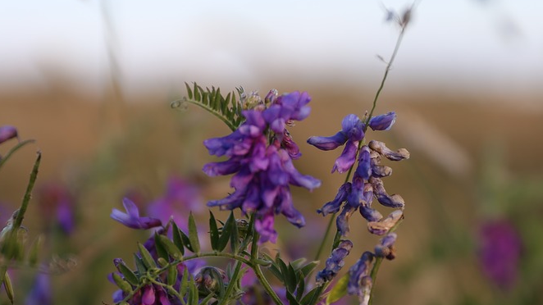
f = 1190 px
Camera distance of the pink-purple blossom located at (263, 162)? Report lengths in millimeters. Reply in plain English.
282 millimetres.
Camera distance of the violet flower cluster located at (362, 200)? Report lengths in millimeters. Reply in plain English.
303 millimetres.
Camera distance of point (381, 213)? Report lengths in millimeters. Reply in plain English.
315 millimetres.
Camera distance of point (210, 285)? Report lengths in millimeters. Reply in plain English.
300 millimetres.
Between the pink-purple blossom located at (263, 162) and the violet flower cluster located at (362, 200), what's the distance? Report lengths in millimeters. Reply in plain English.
Close to 33 millimetres.
